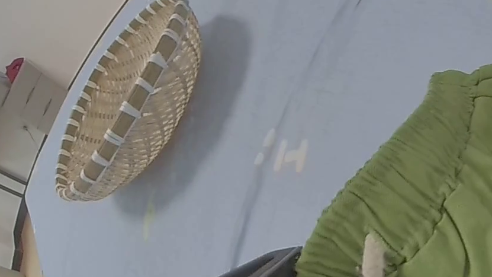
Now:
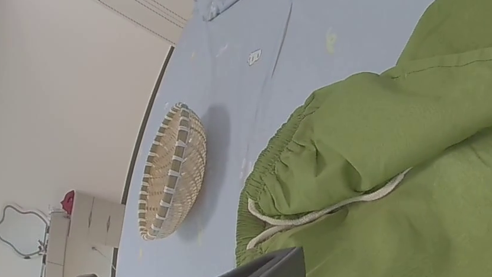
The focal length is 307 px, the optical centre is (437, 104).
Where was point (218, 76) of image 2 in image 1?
out of view
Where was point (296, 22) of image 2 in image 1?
out of view
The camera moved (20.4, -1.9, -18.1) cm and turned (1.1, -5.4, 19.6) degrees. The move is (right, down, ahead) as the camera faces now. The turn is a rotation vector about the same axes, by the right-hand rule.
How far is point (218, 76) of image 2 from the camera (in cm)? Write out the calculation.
Same point in image 1: out of view, so can't triangulate
Estimated depth ≈ 62.8 cm
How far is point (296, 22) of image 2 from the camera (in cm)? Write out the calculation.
Same point in image 1: out of view, so can't triangulate
Estimated depth ≈ 52.3 cm
